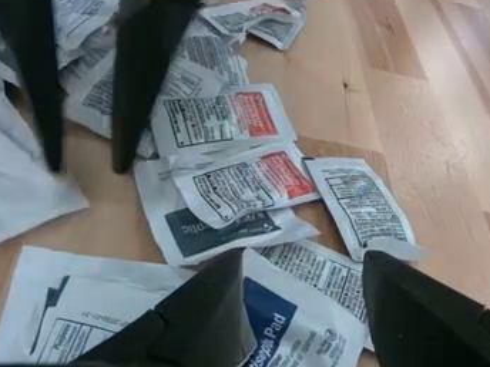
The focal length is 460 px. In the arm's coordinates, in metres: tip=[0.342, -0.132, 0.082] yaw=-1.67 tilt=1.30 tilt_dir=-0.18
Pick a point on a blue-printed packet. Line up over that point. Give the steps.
Blue-printed packet: pixel (282, 347)
Where the gripper would land: (267, 351)
Offset right in the image: about 0.005 m
Offset up in the image: about 0.002 m
Image right, in the arm's axes = (cos(yaw), sin(yaw)) = (cos(-1.67), sin(-1.67)) = (-0.099, -0.995)
Image up, in the arm's axes = (-sin(yaw), cos(yaw)) = (0.995, -0.099)
Move = offset right * image right + offset up * image up = 0.005 * (-0.099, -0.995) + 0.002 * (0.995, -0.099) = (0.001, -0.005) m
New position = tip + move = (0.342, -0.132) + (0.001, -0.005) = (0.343, -0.137) m
Distance to move = sqrt(0.001^2 + (-0.005)^2) = 0.005 m
Lined up before moving (within 0.02 m)? 0.005 < 0.02, so yes
